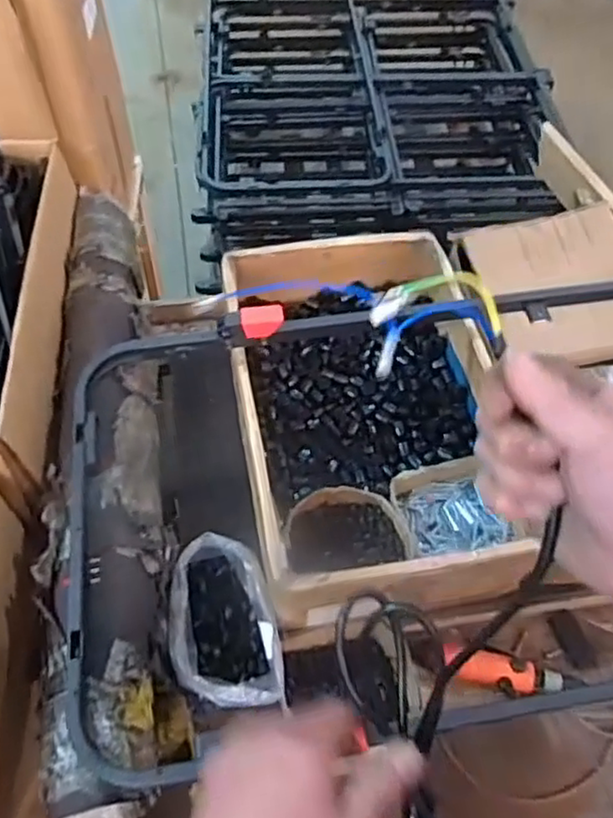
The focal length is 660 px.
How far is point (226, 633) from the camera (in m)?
0.757
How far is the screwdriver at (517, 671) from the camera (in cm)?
84.7
